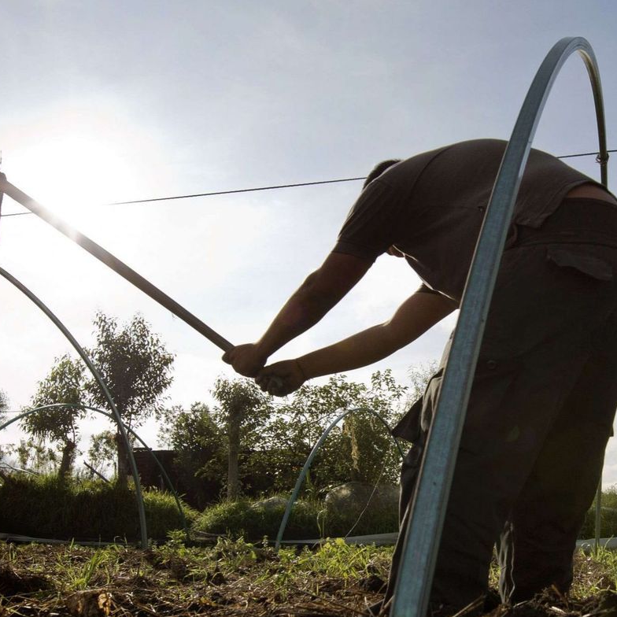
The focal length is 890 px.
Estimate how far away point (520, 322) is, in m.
1.821
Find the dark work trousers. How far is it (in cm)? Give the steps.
Pixel: (535, 407)
Endpoints: (453, 609), (604, 205)
Span in the image = sqrt((604 - 453)^2 + (609 - 205)^2) = 431 px
Physical span: about 90.1 cm
Distance from the camera = focal length * physical span / span in the image = 890 * 90.1 / 431 = 186.1 cm
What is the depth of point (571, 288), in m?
1.866
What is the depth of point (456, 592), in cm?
174.1
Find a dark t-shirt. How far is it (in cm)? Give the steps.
Pixel: (447, 208)
Endpoints: (335, 245), (574, 169)
Span in the image = sqrt((574 - 335)^2 + (245 - 169)^2) = 251 px
Physical span: about 58.4 cm
Distance from the camera = focal length * physical span / span in the image = 890 * 58.4 / 251 = 207.1 cm
